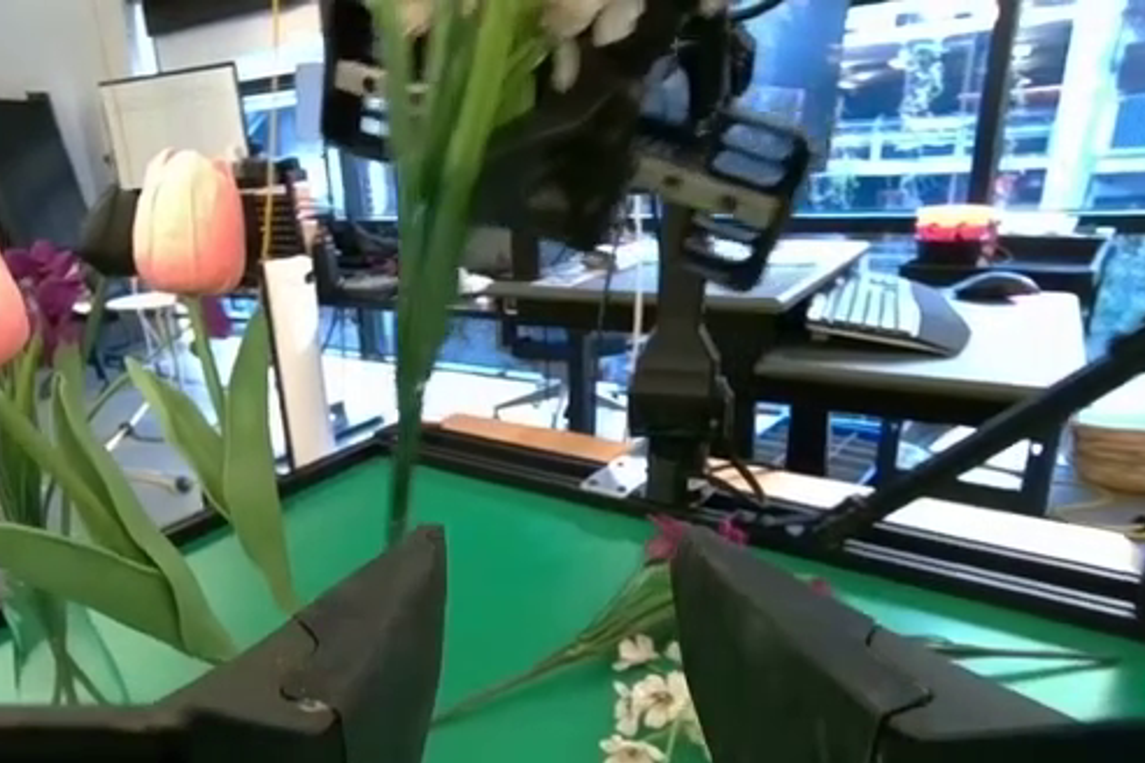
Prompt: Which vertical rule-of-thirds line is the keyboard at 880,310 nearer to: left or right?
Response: Right

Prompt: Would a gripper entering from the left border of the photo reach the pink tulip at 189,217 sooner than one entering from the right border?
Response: Yes

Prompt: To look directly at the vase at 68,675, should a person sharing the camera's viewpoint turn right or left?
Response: Left

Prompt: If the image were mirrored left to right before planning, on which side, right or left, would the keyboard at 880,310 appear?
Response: Left

